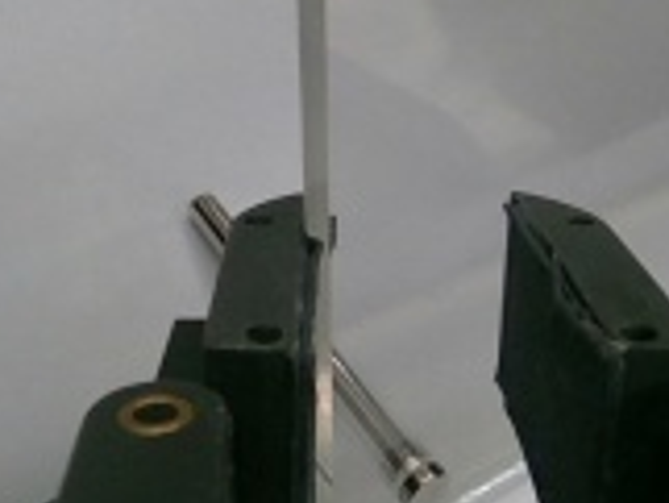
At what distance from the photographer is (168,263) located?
0.16 metres

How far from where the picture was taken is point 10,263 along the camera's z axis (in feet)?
0.51

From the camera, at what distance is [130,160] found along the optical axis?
0.17 meters

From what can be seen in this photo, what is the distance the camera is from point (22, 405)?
0.460 feet

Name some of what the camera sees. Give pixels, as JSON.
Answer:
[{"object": "metal pin", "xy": [359, 401]}]

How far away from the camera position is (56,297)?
0.498 ft

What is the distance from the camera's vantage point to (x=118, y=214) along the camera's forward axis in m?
0.16

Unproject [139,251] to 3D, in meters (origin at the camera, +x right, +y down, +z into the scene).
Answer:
(-0.035, 0.000, 0.160)

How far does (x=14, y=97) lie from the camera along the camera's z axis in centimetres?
17.4

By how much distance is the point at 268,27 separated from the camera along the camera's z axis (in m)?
0.20
